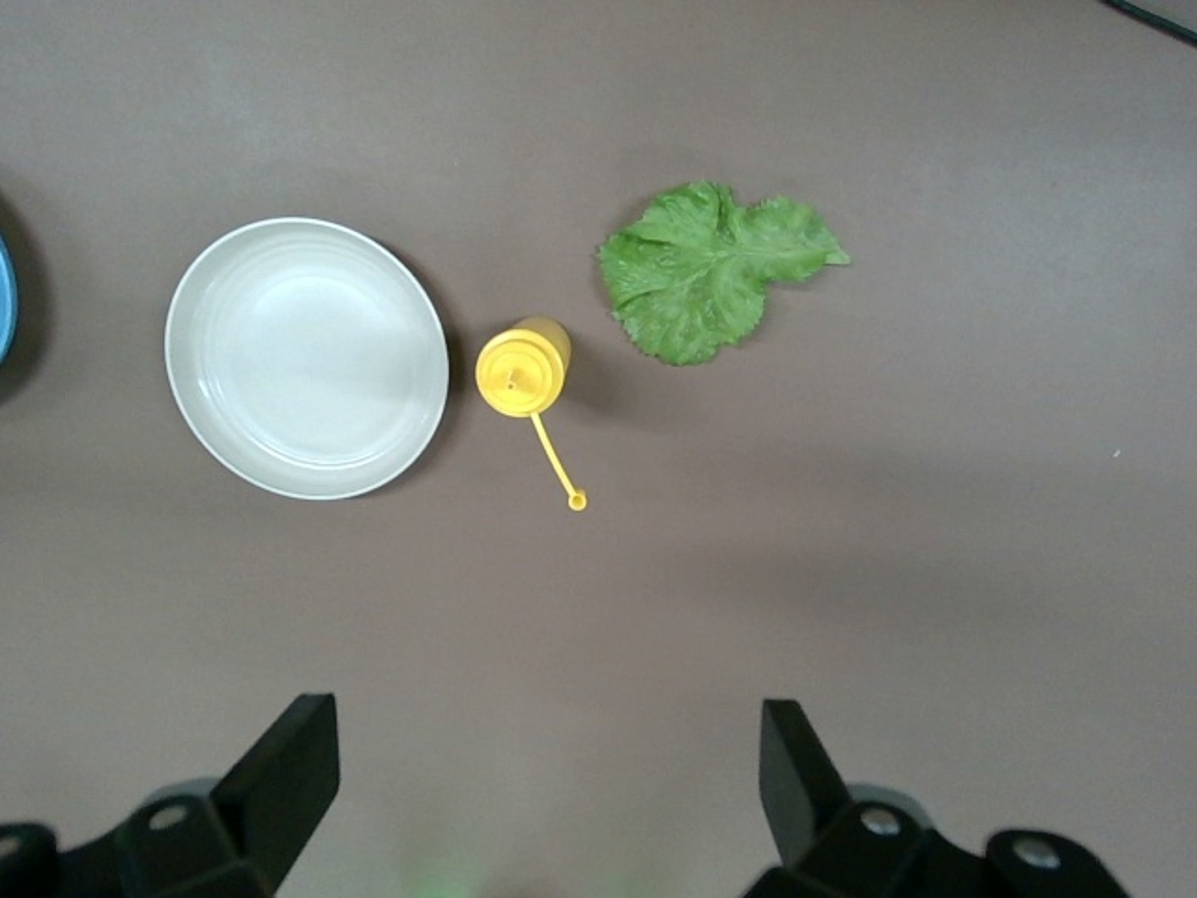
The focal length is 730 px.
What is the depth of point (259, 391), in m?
0.53
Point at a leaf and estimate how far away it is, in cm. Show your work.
Pixel: (692, 270)
Edges: (624, 323), (792, 201)
Size in pixels = √((792 - 624)² + (323 - 201)²) = 208 px
Real size ≈ 14.2 cm
Depth = focal length · real size / size in pixels = 730 · 14.2 / 208 = 49.8 cm
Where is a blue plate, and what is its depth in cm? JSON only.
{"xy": [6, 262], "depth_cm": 48.8}
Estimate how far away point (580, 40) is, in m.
0.48
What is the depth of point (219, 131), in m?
0.49
